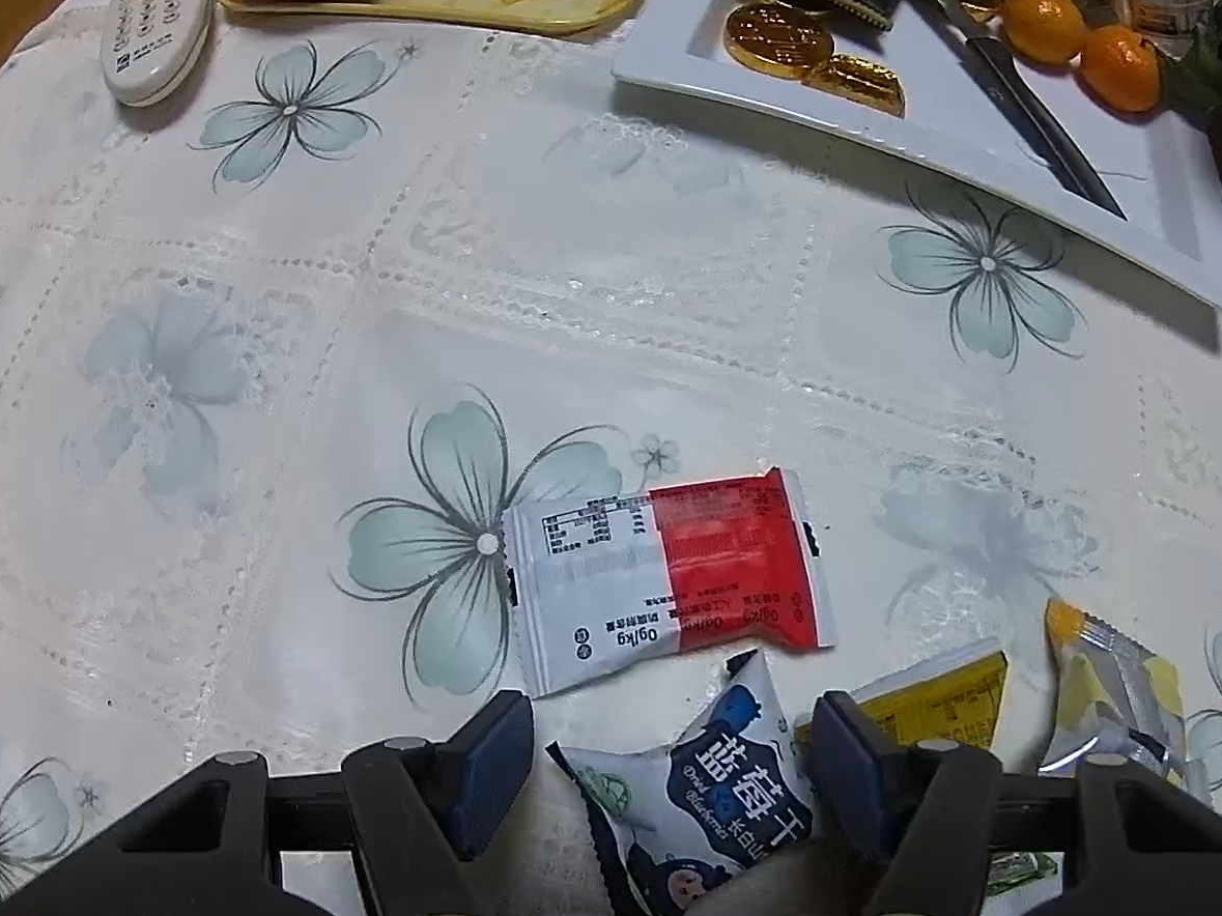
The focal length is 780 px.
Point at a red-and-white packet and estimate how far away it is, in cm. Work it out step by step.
Position in the image: (670, 567)
Opposite edges: (513, 602), (816, 550)
Span in the image = √((816 − 513)² + (602 − 550)²) = 307 px
True span ≈ 7.7 cm
Depth = focal length × true span / span in the image = 780 × 7.7 / 307 = 19.6 cm
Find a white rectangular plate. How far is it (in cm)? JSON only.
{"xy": [1139, 203], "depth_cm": 25.7}
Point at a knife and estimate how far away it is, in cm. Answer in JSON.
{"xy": [1013, 86], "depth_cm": 25.0}
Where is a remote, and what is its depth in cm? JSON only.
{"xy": [158, 7], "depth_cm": 20.8}
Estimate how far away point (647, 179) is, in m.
0.230
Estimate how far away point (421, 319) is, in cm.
20.6
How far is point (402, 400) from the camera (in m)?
0.199
